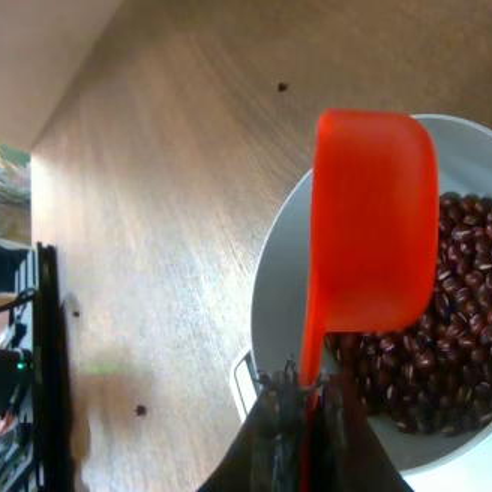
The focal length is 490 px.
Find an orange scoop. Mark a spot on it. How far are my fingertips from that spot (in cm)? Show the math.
Where the fingertips would meet: pixel (314, 399), depth ≈ 9.5 cm
Orange scoop: pixel (374, 215), depth ≈ 9.9 cm
Forward = object depth - fingertip depth = 9.9 - 9.5 = 0.4 cm
Right of the fingertips ≈ 1.2 cm
Down from the fingertips ≈ -3.6 cm
Distance = √(forward² + right² + down²) = √(0.4² + 1.2² + (-3.6)²) = 3.8 cm
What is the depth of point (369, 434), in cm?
6.9
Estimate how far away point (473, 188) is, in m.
0.19
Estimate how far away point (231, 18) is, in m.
0.51
